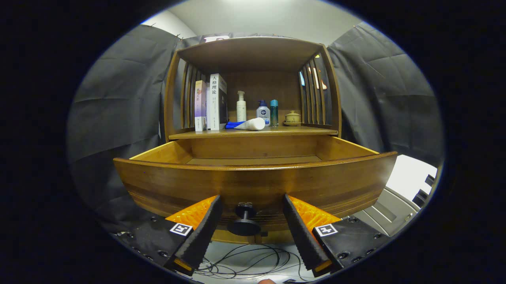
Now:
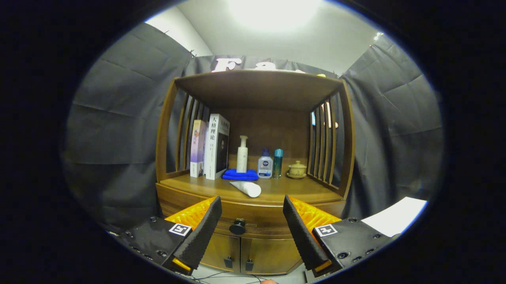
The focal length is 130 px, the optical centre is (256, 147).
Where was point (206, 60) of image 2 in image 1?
[194, 40]
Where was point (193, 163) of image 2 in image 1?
[197, 118]
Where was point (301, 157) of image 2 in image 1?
[294, 108]
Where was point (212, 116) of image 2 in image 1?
[212, 76]
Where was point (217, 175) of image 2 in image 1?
[221, 126]
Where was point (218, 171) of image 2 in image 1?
[221, 123]
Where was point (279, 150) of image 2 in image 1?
[274, 101]
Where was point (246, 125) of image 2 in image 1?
[241, 85]
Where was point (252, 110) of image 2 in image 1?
[245, 72]
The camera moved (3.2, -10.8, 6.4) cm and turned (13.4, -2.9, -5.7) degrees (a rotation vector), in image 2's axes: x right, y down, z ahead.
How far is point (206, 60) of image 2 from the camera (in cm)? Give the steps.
Same point in image 1: (194, 40)
Lens distortion: too large to triangulate
Depth by eye ≈ 107.3 cm
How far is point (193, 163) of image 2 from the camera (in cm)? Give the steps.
Same point in image 1: (197, 118)
Lens distortion: too large to triangulate
Depth by eye ≈ 43.2 cm
